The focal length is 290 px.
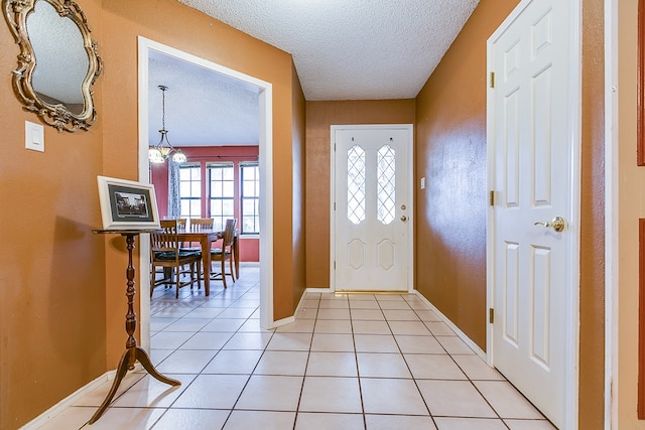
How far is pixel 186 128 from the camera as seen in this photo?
5.05 m

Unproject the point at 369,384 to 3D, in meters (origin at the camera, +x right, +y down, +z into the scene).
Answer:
(0.26, 0.96, 1.66)

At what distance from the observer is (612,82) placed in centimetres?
102

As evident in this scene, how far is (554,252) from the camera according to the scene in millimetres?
1305

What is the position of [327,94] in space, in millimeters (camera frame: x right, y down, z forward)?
(55, -1475, 3578)

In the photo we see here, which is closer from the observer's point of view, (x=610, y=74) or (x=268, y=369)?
(x=610, y=74)

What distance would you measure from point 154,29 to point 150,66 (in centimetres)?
130

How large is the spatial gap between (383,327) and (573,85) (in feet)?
6.78

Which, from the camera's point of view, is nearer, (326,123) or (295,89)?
(295,89)

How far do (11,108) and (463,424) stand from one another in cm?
241

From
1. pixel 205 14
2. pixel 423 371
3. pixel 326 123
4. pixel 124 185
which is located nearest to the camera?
pixel 124 185

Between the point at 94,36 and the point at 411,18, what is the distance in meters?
2.08

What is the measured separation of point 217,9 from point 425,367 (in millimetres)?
2799

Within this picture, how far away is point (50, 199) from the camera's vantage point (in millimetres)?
1402

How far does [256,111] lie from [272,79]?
1.90 metres

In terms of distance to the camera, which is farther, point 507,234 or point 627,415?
point 507,234

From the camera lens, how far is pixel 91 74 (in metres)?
1.61

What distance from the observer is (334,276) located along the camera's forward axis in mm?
3748

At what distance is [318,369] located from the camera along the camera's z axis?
1.82 metres

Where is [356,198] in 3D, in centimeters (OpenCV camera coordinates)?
(43, -21, 377)

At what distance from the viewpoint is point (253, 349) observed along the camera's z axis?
2.10 meters

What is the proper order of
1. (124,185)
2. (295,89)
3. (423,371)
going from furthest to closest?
(295,89) > (423,371) > (124,185)

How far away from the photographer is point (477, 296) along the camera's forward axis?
6.68 ft
